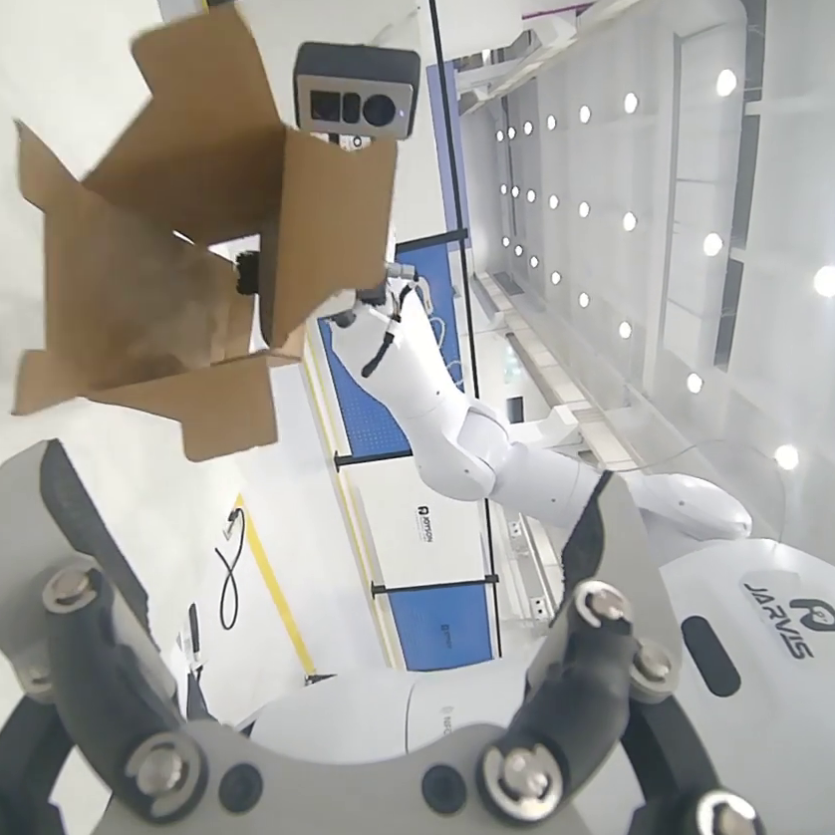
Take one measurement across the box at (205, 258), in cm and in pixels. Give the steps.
Physical size ≈ 13.3 cm
Opposite edges: (202, 459), (209, 13)
Size in pixels = sqrt((209 - 202)^2 + (459 - 13)^2) = 446 px
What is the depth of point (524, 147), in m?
6.319
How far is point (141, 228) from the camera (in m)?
0.205
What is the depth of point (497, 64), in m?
5.399
